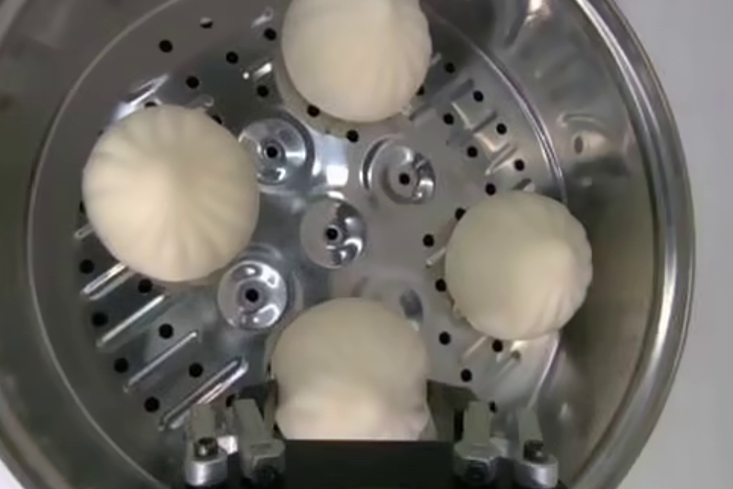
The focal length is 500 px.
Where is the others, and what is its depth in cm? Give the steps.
Pixel: (169, 192)
Edge pixels: (101, 134), (239, 251)
Apparent span = √((239 - 101)² + (251 - 134)²) = 181 px
Real span ≈ 7.3 cm
Distance = focal length · real span / apparent span = 500 · 7.3 / 181 = 20.2 cm
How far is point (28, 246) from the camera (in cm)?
20.7
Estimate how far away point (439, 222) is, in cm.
27.6
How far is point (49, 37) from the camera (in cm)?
19.7
